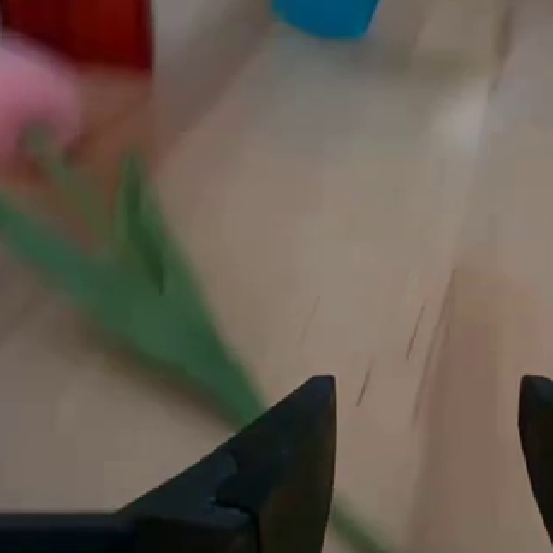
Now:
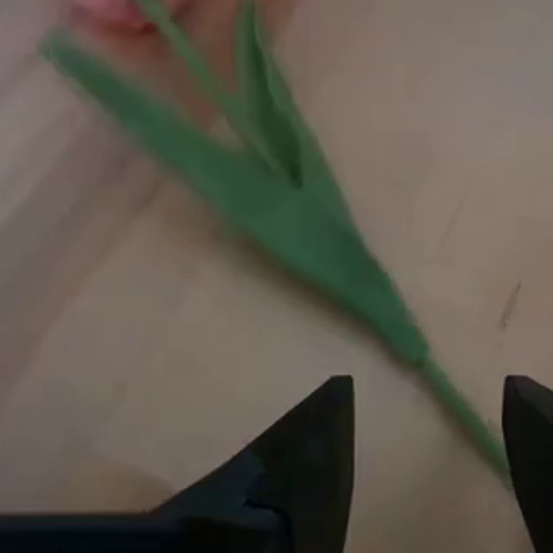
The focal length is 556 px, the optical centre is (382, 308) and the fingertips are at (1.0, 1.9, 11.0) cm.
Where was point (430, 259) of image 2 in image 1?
[287, 352]
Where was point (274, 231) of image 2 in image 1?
[148, 334]
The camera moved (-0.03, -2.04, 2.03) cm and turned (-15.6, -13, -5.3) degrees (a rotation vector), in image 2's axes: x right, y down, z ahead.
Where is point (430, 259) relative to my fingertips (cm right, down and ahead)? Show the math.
In image 1: (287, 352)
Lens distortion: small
Corrected for the turn = (287, 352) rotated by (15.6, 13, 5.3) degrees = (418, 196)
Shift in y = 196 - 259 = -63 px
Pixels from centre = 196 - 308 = -112 px
Depth = (focal length * move down - pixels from centre * move ahead) / shift = (556 * (-2.04) - (-112) * 2.03) / (-63) = (-1134.24 - (-227.36)) / (-63) = -906.88 / (-63) = 14.4 cm
Right of the camera = (x - centre x) * depth / focal length = (430 - 382) * 14.4 / 556 = 1.2 cm
Down from the camera = (y - centre y) * depth / focal length = (259 - 308) * 14.4 / 556 = -1.3 cm
Offset = (right, down, depth) - fingertips = (1.2, -1.3, 14.4) - (1.0, 1.9, 11.0) = (0.2, -3.2, 3.4) cm
Between the fingers? no
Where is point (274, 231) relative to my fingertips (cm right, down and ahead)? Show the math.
In image 1: (148, 334)
Lens distortion: small
Corrected for the turn = (148, 334) rotated by (15.6, 13, 5.3) degrees = (287, 168)
Shift in y = 168 - 231 = -63 px
Pixels from centre = 168 - 308 = -140 px
Depth = (focal length * move down - pixels from centre * move ahead) / shift = (556 * (-2.04) - (-140) * 2.03) / (-63) = (-1134.24 - (-284.2)) / (-63) = -850.04 / (-63) = 13.5 cm
Right of the camera = (x - centre x) * depth / focal length = (274 - 382) * 13.5 / 556 = -2.6 cm
Down from the camera = (y - centre y) * depth / focal length = (231 - 308) * 13.5 / 556 = -1.9 cm
Offset = (right, down, depth) - fingertips = (-2.6, -1.9, 13.5) - (1.0, 1.9, 11.0) = (-3.6, -3.8, 2.5) cm
Between the fingers? no
